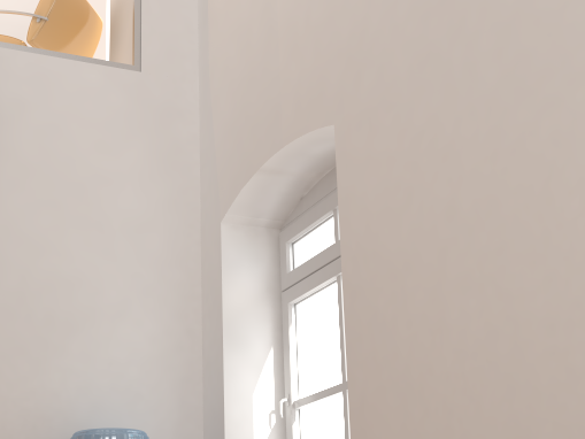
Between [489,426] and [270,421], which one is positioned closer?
[489,426]

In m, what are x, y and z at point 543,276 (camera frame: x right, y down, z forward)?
(0.73, 0.17, 2.97)

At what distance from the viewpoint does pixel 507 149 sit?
3201mm

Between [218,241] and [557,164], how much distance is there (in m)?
2.73

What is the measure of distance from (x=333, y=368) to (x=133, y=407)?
1082 mm

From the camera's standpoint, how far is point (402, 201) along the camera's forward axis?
3740 mm

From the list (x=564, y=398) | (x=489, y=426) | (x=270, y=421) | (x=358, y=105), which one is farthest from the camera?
(x=270, y=421)

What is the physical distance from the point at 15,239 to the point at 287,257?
1418 mm

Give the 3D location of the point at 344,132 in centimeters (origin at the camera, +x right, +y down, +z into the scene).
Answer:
(21, -35, 423)

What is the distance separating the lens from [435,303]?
11.4 feet

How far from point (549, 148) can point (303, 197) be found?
2423 millimetres

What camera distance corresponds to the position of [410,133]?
12.3ft

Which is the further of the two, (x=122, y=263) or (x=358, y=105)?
(x=122, y=263)

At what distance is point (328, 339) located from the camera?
18.0ft

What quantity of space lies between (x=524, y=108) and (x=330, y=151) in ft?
5.80

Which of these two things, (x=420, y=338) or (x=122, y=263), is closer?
(x=420, y=338)

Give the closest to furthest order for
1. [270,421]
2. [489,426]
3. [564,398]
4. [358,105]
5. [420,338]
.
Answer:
[564,398], [489,426], [420,338], [358,105], [270,421]

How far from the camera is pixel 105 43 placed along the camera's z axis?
5.86 metres

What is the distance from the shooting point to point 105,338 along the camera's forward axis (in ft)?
17.3

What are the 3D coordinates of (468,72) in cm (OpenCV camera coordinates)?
(59, -49, 345)

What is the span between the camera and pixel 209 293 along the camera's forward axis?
5.47m

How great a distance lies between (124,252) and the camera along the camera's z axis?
17.9 ft

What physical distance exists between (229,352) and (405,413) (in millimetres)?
1805
